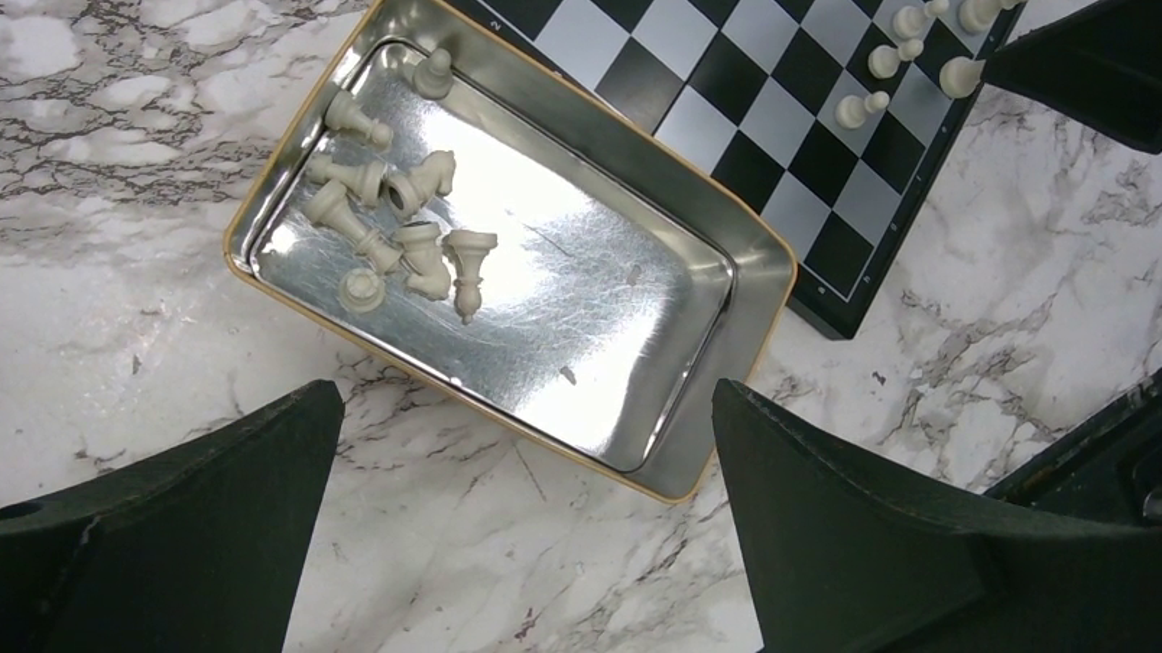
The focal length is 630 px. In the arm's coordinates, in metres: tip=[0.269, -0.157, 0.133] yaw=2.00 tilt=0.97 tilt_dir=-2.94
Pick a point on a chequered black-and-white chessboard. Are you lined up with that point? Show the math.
Chequered black-and-white chessboard: at (717, 45)
Where the gripper would land if lowered straight down: (449, 375)
Gap right in the picture ≈ 0.117 m
Gap up in the picture ≈ 0.149 m
Picture right, in the arm's axes = (cos(yaw), sin(yaw)) = (cos(2.00), sin(2.00)) = (-0.416, 0.909)
Picture up, in the arm's axes = (-sin(yaw), cos(yaw)) = (-0.909, -0.416)
Move = gap right · picture right + gap up · picture up = 0.117 · (-0.416, 0.909) + 0.149 · (-0.909, -0.416) = (-0.184, 0.044) m
Target = tip + move = (0.269, -0.157) + (-0.184, 0.044) = (0.085, -0.113) m
Length of the move = √((-0.184)² + 0.044²) = 0.189 m
Lined up (within 0.02 m)? 0.189 ≥ 0.02, so no
